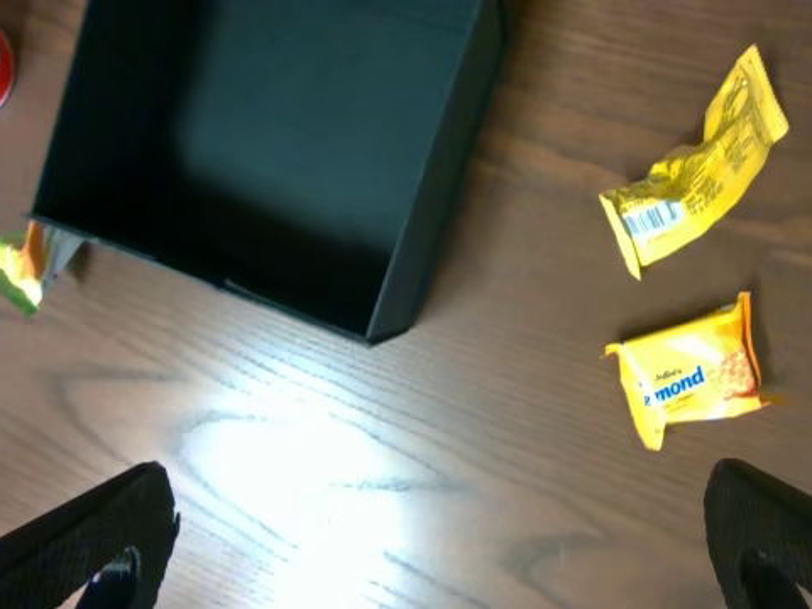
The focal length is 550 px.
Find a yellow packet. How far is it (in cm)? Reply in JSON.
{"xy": [663, 210], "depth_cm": 26.5}
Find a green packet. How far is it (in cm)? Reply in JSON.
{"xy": [21, 261], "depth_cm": 32.8}
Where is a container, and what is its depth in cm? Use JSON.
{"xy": [269, 119], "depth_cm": 33.9}
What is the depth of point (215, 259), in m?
0.35
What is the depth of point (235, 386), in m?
0.35
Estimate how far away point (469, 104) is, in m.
0.28
